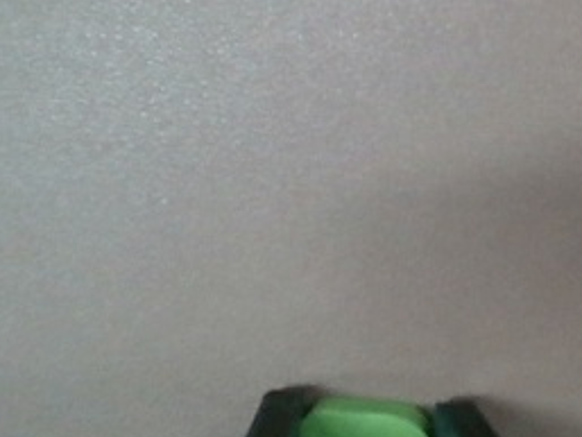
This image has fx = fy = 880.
How far is point x=96, y=275 from where the picture was taken?
A. 408mm
B. 174mm
C. 267mm
D. 625mm
B. 174mm
Give me the direct distance from point x=12, y=5 to point x=526, y=408.
A. 184mm
B. 121mm
C. 280mm
D. 79mm
B. 121mm
What's the distance from my viewpoint to point x=526, y=408?
A. 108mm
B. 153mm
B. 153mm
What's the camera depth reading for point x=531, y=352?
A. 152mm
B. 106mm
C. 216mm
A. 152mm
Estimate depth: point x=420, y=252.
A. 77mm
B. 155mm
C. 38mm
B. 155mm
Report the depth value at point x=12, y=5.
A. 88mm
B. 45mm
C. 23mm
D. 172mm
D. 172mm
dist point x=96, y=275 to point x=211, y=352?
A. 26mm
B. 8mm
C. 5mm
D. 15mm
A. 26mm
